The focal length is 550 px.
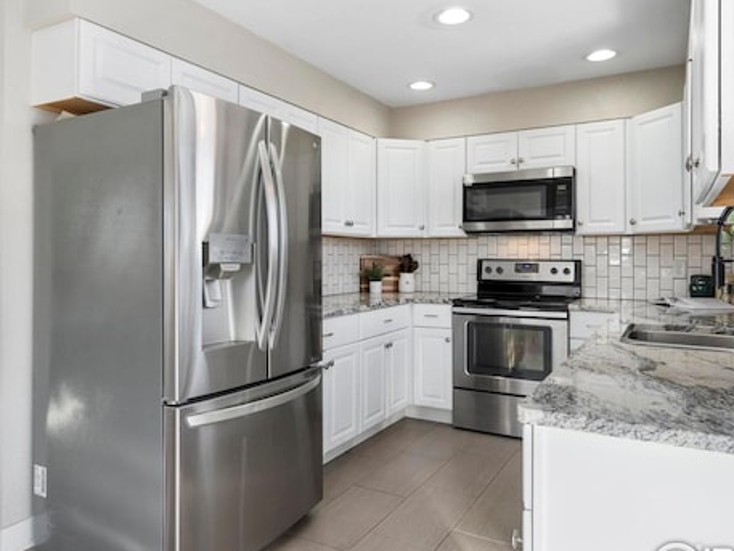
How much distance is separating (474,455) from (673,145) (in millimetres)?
2168

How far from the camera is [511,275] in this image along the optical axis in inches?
167

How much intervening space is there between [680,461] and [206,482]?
4.77ft

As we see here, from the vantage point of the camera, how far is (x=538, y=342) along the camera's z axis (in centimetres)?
362

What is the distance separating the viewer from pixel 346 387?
10.9ft

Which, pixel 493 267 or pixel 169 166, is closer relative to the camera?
pixel 169 166

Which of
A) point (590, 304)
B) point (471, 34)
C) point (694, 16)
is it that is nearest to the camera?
point (694, 16)

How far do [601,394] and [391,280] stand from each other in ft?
11.3

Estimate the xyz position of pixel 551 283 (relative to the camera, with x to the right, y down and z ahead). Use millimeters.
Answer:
(1331, 60, 4116)

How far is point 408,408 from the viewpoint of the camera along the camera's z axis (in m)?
4.16

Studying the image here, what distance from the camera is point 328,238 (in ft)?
13.8

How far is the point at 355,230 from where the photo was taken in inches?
156

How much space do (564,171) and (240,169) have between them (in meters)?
2.52

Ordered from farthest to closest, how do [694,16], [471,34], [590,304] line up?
1. [590,304]
2. [471,34]
3. [694,16]

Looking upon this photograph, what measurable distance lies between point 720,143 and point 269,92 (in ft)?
7.93

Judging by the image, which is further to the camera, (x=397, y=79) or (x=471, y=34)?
(x=397, y=79)

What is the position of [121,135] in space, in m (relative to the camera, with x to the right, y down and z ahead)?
(-0.87, -0.49, 1.91)

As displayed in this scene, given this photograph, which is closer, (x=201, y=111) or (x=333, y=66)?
(x=201, y=111)

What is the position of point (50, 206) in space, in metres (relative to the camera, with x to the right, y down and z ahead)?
(-1.24, -0.27, 2.10)

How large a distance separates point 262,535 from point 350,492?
792 millimetres

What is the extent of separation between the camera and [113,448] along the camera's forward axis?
189cm

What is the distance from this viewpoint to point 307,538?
2325mm

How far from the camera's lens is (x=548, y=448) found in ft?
3.64
